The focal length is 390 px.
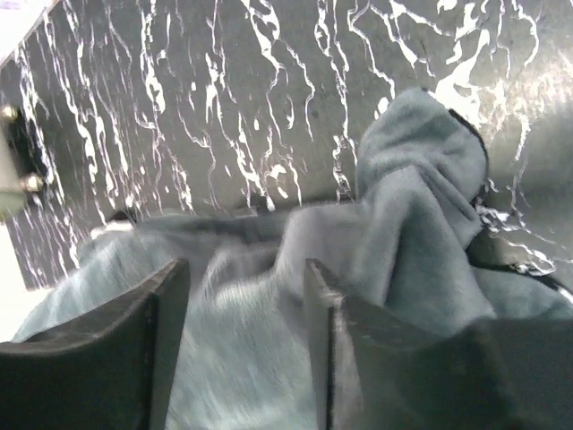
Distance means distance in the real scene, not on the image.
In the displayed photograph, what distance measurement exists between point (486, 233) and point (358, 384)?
9.66 inches

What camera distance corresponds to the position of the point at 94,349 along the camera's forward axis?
6.3cm

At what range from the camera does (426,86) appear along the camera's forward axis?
0.912 feet

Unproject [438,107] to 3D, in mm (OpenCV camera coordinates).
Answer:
(103, -73, 269)

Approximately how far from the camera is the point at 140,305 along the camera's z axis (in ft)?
0.300

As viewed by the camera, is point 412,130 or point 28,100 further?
point 28,100

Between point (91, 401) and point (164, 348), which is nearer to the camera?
point (91, 401)

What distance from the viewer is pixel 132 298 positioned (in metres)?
0.097

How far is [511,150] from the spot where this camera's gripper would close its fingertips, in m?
0.204

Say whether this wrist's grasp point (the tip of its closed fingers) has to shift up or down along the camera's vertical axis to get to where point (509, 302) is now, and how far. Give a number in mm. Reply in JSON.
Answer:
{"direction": "down", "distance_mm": 38}

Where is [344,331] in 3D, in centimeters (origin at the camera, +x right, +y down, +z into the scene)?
(1.2, 2.4, 8.0)

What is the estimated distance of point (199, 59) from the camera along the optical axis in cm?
38.9

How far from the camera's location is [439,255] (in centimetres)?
23.8

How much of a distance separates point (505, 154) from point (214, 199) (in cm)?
27.1

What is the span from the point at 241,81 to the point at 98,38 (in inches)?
9.45

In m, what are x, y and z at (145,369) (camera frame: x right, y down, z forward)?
(-0.033, 0.036, 0.088)

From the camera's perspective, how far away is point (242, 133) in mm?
377

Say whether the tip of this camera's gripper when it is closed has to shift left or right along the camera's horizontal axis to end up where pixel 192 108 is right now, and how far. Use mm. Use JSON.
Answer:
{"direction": "left", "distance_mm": 83}

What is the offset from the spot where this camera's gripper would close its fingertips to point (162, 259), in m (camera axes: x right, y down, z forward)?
(-0.069, 0.011, 0.114)

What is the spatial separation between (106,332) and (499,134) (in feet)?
0.871

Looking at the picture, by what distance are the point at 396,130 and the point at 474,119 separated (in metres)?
0.051

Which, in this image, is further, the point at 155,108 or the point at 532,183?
the point at 155,108

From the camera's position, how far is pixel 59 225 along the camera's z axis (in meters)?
0.632

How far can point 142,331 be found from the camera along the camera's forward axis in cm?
8.6

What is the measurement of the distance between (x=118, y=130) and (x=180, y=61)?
14.5 cm

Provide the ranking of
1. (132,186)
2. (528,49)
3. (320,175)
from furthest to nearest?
(132,186) > (320,175) > (528,49)

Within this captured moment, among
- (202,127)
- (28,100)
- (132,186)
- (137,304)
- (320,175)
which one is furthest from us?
(28,100)
